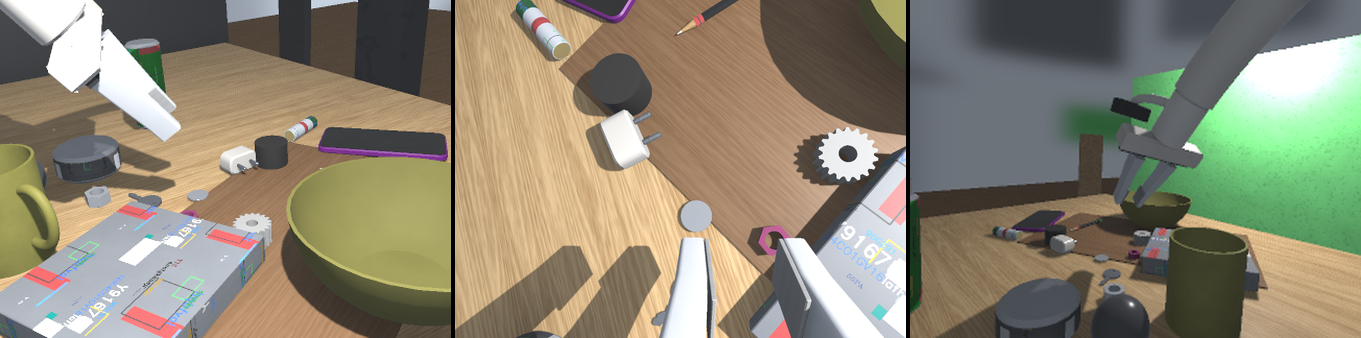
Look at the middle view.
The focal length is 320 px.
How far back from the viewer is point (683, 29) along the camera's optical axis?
26.9 centimetres

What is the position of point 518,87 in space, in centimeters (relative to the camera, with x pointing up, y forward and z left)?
(7.6, 29.9, 15.2)

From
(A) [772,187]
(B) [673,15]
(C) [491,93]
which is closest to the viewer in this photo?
(A) [772,187]

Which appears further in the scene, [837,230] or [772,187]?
[772,187]

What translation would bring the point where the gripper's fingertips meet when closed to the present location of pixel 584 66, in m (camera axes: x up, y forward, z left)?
(0.129, 0.155, 0.111)

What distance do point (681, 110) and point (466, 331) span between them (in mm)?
253

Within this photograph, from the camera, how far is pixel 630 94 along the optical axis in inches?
9.44

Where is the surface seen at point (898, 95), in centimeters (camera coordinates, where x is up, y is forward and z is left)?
(5.3, 23.2, -15.8)

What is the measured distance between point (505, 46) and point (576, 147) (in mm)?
134

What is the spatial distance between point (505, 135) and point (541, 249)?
0.362 ft

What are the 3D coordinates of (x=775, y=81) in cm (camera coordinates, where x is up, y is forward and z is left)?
(6.9, 25.1, -7.4)

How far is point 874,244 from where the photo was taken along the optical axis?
192 millimetres

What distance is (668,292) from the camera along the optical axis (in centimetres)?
23.9

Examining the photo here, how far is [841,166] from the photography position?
211 millimetres

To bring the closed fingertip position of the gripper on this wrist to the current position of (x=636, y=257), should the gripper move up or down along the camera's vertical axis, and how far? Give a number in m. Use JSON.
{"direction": "down", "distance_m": 0.031}

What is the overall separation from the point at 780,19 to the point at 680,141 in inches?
5.03

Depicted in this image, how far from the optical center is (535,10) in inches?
11.49

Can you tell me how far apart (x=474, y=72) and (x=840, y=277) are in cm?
35.6

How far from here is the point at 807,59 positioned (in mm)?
249

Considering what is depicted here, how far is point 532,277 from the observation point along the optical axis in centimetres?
26.1

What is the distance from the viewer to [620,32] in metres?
0.286

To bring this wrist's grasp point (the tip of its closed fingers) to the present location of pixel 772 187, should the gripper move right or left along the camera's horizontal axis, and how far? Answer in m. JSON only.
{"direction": "right", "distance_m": 0.043}

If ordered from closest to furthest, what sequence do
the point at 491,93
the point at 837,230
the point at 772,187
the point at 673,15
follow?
the point at 837,230
the point at 772,187
the point at 673,15
the point at 491,93

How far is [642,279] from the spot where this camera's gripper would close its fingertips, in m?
0.134

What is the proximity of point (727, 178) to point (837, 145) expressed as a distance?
78 millimetres

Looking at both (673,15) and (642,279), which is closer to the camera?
(642,279)
